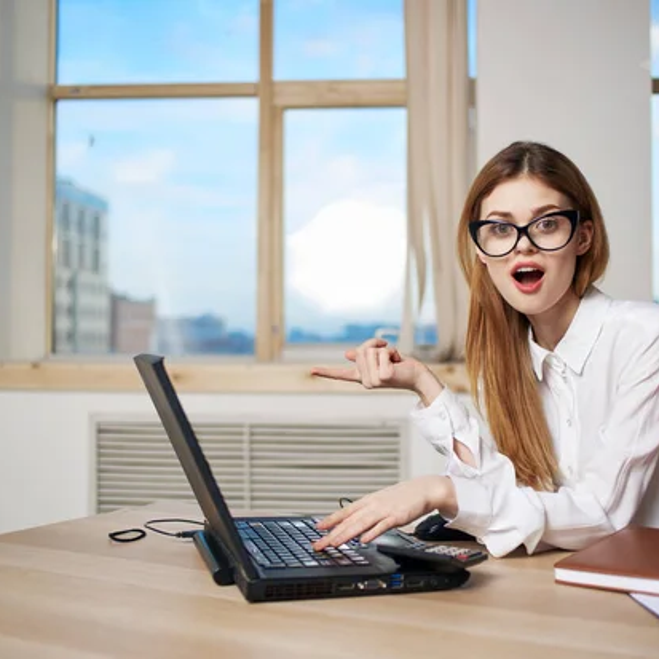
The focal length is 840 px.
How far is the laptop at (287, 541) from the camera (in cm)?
95.4
